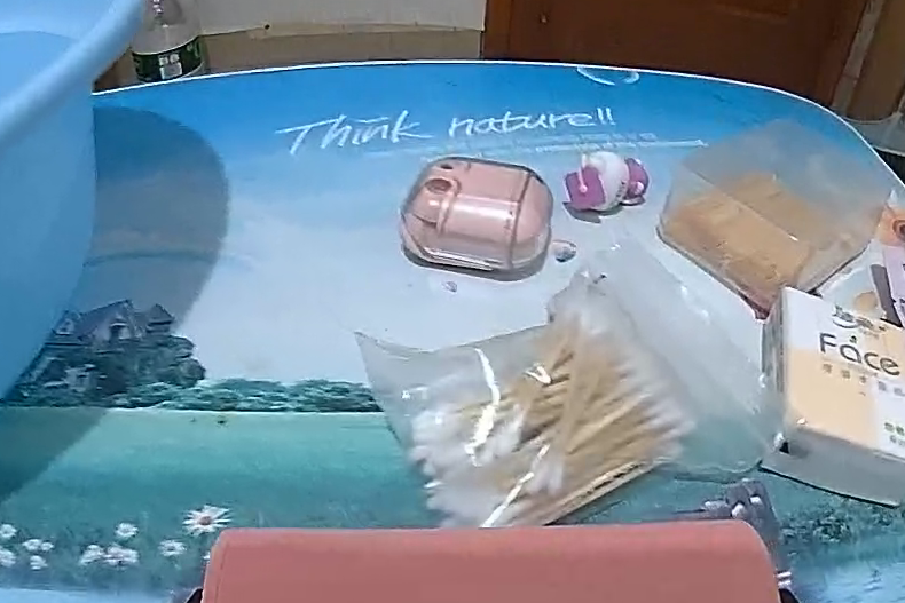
[INFO] grip width for the pink case at (478, 216) (cm): 4.8
[INFO] the pink case at (478, 216) z distance from camera (cm): 21.5
[INFO] the small toy at (611, 180) depth from viewpoint (cm): 24.7
